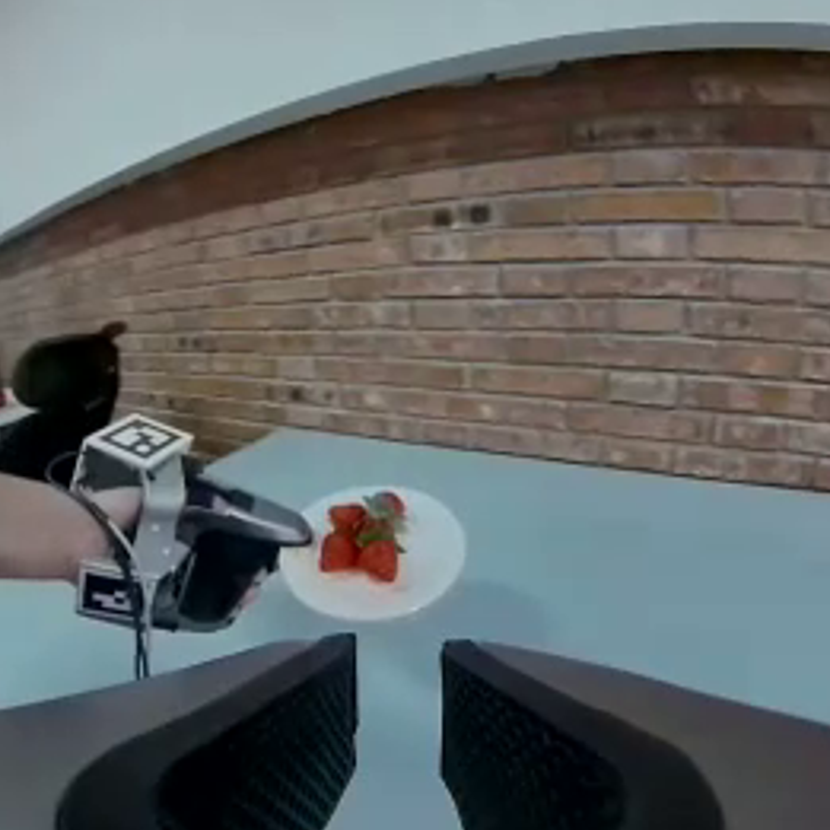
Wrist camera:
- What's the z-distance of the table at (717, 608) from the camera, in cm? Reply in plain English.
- Approximately 45.3 cm.
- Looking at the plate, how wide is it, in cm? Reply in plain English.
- Around 15.3 cm across.
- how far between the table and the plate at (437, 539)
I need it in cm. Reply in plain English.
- About 33.8 cm, straight-line.
